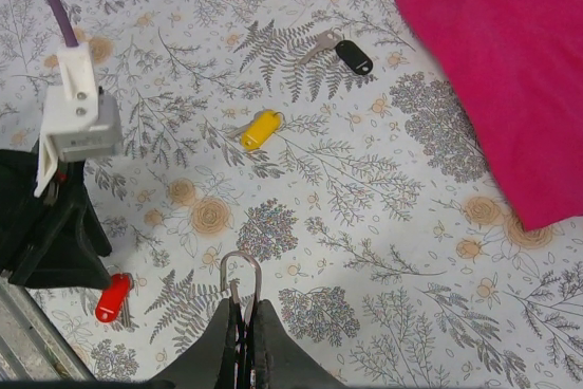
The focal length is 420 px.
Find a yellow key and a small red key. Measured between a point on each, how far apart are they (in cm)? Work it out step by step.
Yellow key: pixel (268, 123), depth ≈ 41.9 cm
Small red key: pixel (111, 302), depth ≈ 38.2 cm
Offset across the image ≈ 23.1 cm
Depth offset = 41.9 - 38.2 = 3.7 cm
Total distance = √(offset across the image² + depth offset²) = √(23.1² + 3.7²) = 23.4 cm
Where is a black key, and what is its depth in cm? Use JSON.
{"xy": [353, 55], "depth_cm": 43.0}
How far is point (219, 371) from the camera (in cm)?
8.2
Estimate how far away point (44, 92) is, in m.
0.479
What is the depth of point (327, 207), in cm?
39.1
